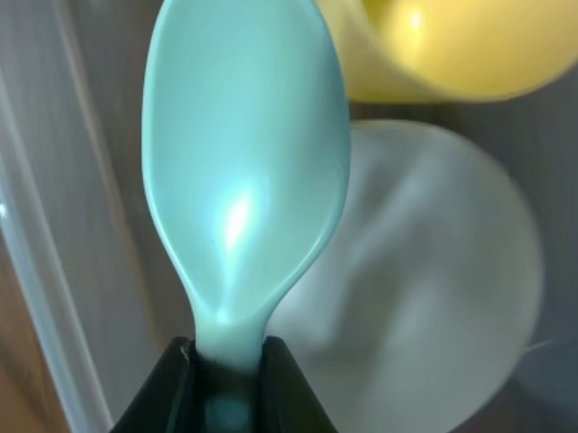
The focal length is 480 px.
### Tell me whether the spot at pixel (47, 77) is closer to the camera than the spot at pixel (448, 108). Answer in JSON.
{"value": true}

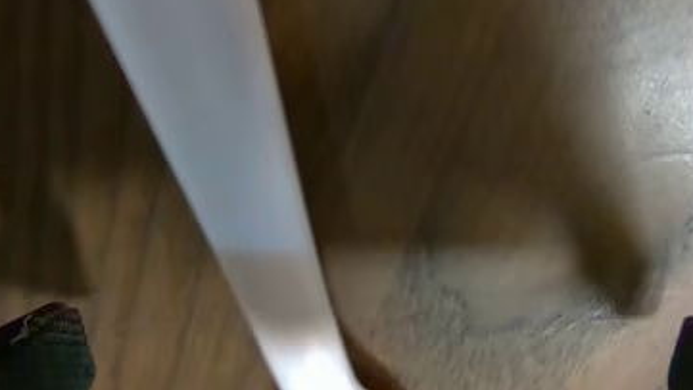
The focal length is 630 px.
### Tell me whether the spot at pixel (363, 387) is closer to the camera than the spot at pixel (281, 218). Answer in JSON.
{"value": false}

